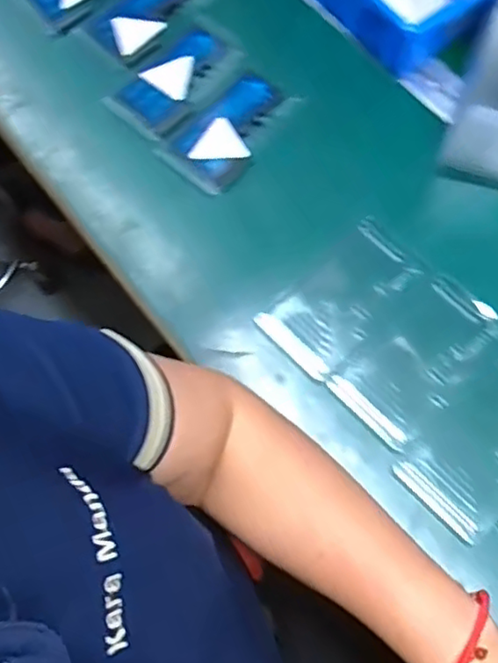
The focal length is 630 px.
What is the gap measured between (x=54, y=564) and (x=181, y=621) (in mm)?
74

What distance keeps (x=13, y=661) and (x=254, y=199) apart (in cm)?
40.9

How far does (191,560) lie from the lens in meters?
0.309

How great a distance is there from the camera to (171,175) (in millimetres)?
536

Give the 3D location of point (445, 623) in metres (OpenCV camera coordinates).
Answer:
(0.117, 0.174, 0.378)

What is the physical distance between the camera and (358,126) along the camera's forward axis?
0.519m

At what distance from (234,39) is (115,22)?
0.367ft

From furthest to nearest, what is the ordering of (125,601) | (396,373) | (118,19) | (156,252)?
(118,19) → (156,252) → (396,373) → (125,601)

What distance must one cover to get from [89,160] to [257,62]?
0.557ft

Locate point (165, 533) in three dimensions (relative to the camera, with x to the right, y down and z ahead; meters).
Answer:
(-0.039, 0.094, 0.298)

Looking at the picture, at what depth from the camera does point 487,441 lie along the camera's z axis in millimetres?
446

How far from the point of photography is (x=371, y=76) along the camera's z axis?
528mm

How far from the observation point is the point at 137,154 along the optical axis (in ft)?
1.787

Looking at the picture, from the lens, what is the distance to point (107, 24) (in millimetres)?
576

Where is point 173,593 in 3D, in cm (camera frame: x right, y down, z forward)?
(-3.3, 11.3, 27.7)

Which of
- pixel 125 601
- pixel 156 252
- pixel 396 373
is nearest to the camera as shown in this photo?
pixel 125 601

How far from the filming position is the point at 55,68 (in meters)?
0.594

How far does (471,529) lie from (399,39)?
37.4 cm

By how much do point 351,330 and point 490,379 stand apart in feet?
0.347

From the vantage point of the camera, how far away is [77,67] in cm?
58.6

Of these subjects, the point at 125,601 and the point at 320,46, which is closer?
the point at 125,601

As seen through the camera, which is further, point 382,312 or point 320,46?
point 320,46
